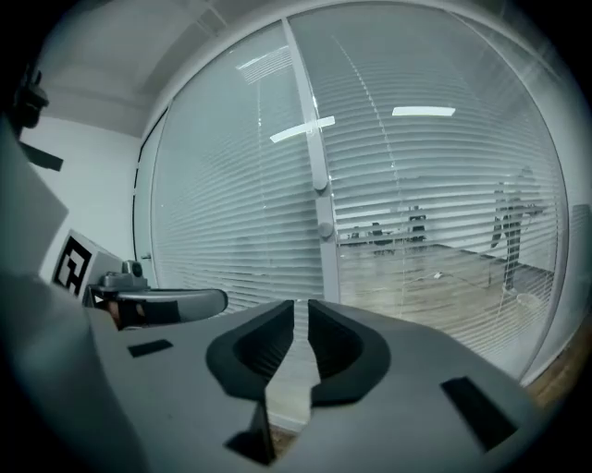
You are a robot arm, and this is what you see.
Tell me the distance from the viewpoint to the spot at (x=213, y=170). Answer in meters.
0.474 metres
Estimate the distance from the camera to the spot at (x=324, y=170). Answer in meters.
0.310 metres
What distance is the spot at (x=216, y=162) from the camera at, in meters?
0.467 metres
